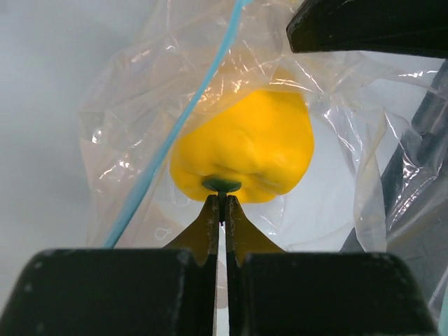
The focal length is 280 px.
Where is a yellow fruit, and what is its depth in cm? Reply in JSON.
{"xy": [257, 143], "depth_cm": 12.4}
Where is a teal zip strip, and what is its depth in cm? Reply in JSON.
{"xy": [138, 190], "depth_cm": 23.6}
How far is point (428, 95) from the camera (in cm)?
31.1
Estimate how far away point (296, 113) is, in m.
0.14
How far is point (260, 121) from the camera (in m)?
0.13
